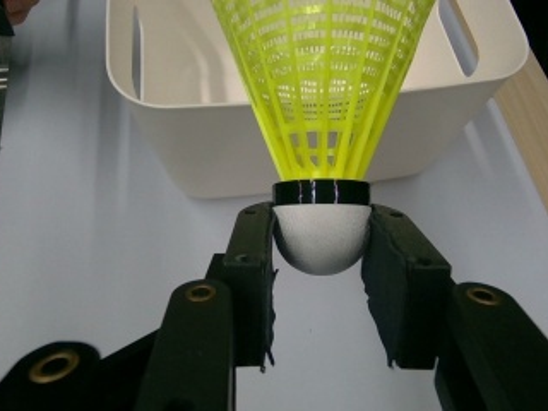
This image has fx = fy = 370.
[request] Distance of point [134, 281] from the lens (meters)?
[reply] around 0.311 meters
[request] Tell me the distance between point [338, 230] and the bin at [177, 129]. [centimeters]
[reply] around 15.6 centimeters
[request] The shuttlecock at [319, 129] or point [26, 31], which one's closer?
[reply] the shuttlecock at [319, 129]
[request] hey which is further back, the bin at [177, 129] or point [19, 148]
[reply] point [19, 148]
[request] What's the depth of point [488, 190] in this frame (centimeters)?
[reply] around 35.6 centimeters
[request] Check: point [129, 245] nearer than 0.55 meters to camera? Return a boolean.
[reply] true
